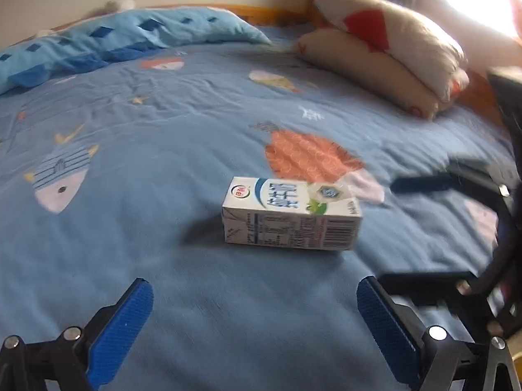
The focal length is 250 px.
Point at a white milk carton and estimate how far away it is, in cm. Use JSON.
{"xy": [291, 219], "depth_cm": 19.1}
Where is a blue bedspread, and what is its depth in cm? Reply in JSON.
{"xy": [130, 190], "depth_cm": 24.5}
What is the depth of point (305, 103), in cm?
47.7
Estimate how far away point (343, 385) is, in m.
0.134
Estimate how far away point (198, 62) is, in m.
0.653
